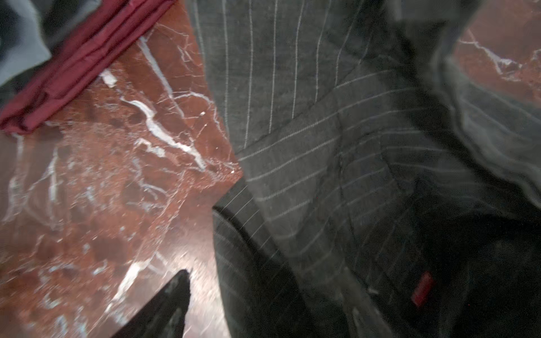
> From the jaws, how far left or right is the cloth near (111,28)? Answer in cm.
Left 16.3 cm.
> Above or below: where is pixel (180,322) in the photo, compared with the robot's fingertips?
Below.
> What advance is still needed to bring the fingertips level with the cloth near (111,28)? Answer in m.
Approximately 0.191 m.
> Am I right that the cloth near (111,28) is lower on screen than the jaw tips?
No.
